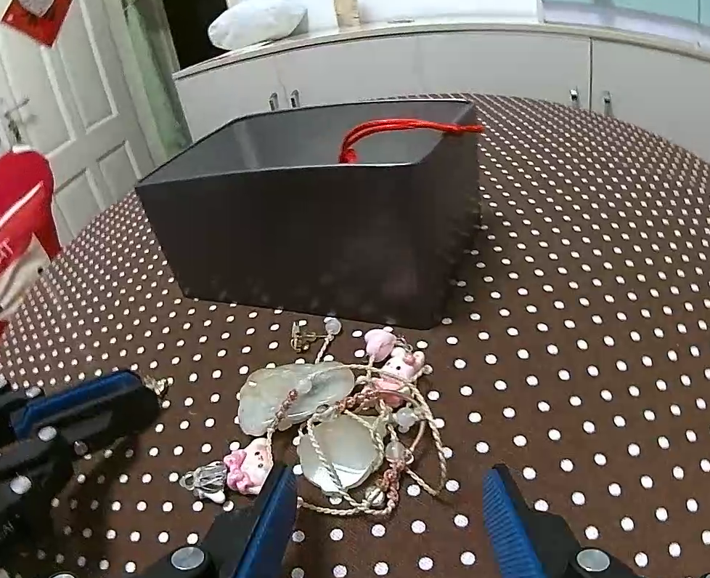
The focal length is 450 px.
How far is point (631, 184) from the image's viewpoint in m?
0.248

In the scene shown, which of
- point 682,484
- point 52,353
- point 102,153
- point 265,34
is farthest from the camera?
point 102,153

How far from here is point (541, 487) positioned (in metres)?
0.112

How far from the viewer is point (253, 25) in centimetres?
127.6

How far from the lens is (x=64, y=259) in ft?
1.080

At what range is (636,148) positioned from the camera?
0.297 meters

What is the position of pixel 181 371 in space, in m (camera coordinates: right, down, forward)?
(-0.075, 0.033, 0.181)

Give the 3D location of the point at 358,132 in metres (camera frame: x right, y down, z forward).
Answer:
(0.001, -0.061, 0.167)

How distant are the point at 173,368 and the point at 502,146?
27.7cm

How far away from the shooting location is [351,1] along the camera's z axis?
1.192m

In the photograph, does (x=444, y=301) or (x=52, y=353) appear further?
(x=52, y=353)

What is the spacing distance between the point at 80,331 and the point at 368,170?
196 mm

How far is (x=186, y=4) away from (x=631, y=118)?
2.249m

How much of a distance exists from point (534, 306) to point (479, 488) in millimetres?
85

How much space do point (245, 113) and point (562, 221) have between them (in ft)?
3.801

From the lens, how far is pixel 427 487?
0.388 feet

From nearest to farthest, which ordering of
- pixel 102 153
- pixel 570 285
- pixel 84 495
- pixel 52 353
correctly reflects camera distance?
pixel 84 495 < pixel 570 285 < pixel 52 353 < pixel 102 153

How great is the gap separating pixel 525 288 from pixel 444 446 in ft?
0.278

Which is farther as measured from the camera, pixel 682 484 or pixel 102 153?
pixel 102 153

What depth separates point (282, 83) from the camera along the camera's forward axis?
1.094 metres

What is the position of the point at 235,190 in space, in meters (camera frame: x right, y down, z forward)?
(-0.046, -0.039, 0.168)

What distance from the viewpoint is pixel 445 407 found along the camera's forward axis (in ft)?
0.469

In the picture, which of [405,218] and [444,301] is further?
[444,301]
